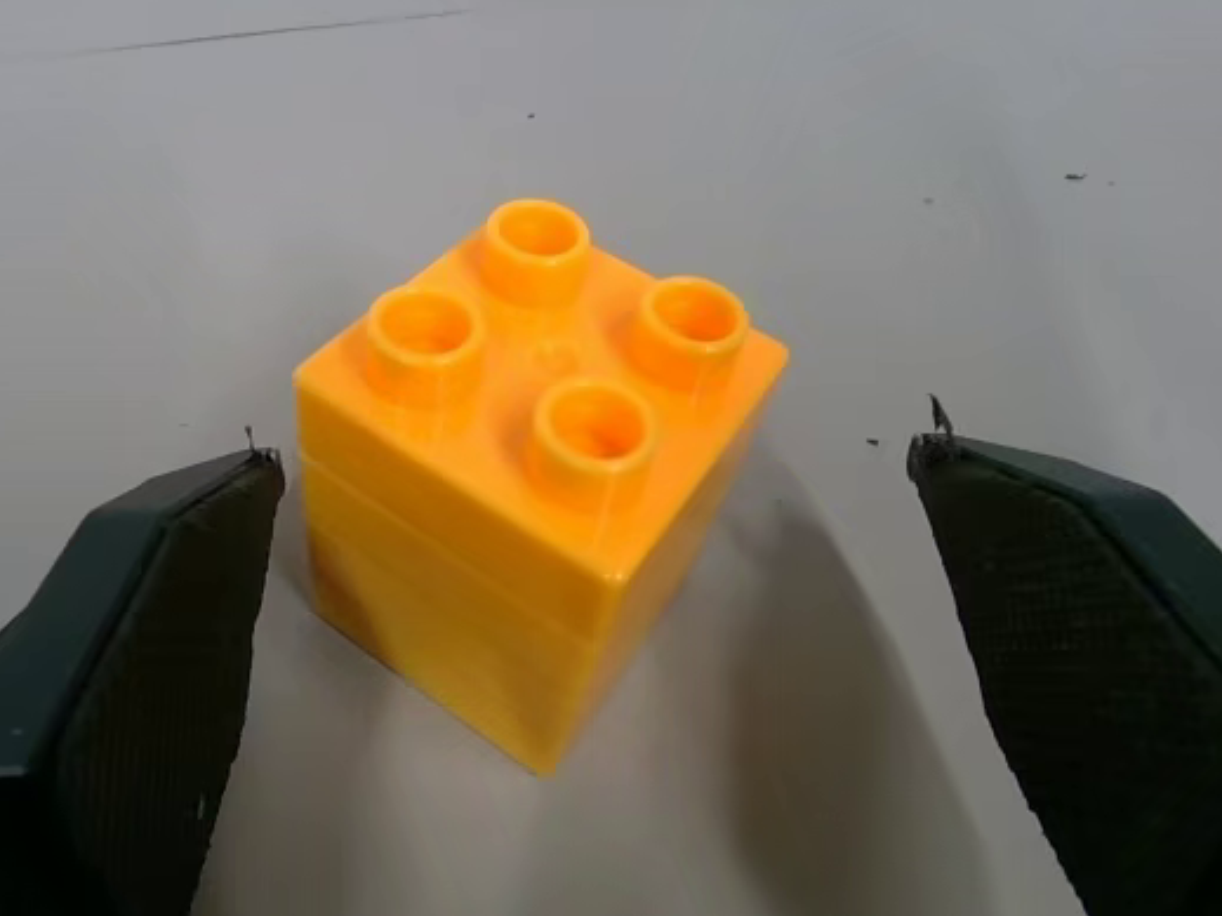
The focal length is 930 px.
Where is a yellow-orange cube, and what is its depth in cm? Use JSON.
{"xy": [535, 472], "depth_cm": 7.5}
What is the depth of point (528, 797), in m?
0.094
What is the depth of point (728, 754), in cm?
9.8
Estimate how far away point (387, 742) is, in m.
0.097
